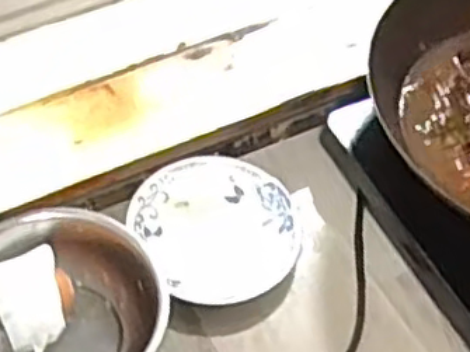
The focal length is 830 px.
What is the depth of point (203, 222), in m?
0.74
